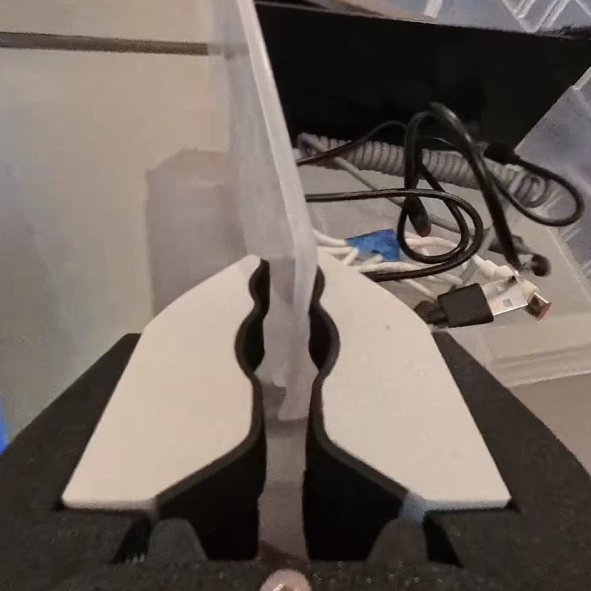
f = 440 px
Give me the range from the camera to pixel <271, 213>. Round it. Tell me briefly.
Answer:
Looks like 5 inches.
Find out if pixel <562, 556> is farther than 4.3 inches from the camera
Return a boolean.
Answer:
false
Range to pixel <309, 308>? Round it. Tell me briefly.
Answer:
Approximately 5 inches.
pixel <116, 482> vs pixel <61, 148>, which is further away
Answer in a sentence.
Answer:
Pixel <61, 148> is deeper.
